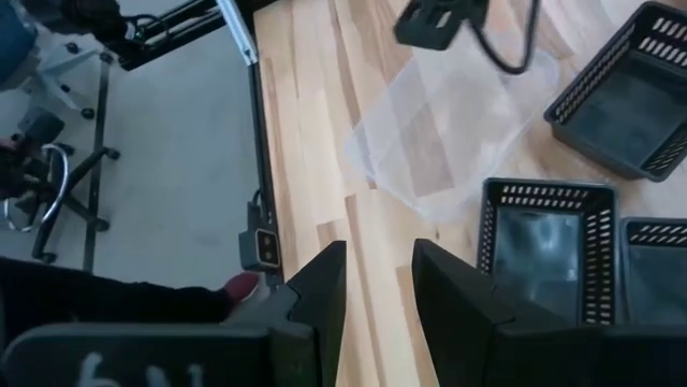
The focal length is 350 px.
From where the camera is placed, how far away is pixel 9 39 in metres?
1.87

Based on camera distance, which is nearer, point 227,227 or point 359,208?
point 359,208

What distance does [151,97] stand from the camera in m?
1.80

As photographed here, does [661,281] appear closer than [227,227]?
Yes

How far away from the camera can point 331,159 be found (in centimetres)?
47.2

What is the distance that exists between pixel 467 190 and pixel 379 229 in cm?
11.2

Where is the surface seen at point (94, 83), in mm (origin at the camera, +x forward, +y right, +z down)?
(2020, -1471, -653)

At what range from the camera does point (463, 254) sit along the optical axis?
38.2 cm

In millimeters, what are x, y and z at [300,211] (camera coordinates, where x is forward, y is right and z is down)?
(463, -61, 22)

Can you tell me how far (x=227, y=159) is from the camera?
4.901ft

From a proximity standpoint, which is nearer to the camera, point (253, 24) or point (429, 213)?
point (429, 213)

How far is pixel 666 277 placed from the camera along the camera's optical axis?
1.039ft

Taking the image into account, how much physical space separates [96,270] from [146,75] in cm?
103.7

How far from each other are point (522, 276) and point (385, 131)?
0.766 ft

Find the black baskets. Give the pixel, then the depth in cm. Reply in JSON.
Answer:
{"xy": [547, 247], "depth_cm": 35.5}

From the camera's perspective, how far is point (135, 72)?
1.92 meters

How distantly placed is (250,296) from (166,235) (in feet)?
2.00

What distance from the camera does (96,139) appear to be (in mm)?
1853
